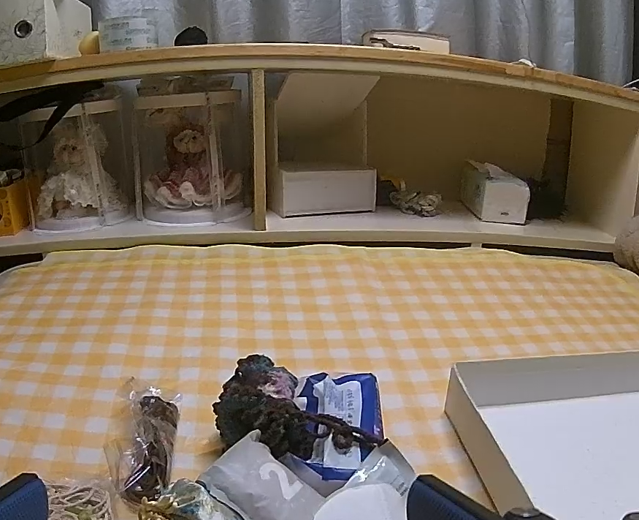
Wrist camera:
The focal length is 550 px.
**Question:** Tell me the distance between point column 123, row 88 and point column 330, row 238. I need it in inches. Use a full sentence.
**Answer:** Measured in 3D, the distance from point column 123, row 88 to point column 330, row 238 is 17.0 inches.

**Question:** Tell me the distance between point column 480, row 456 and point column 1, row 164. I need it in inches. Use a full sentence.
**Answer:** Measured in 3D, the distance from point column 480, row 456 to point column 1, row 164 is 34.6 inches.

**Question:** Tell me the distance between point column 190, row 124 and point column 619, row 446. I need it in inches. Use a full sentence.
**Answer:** Measured in 3D, the distance from point column 190, row 124 to point column 619, row 446 is 30.2 inches.

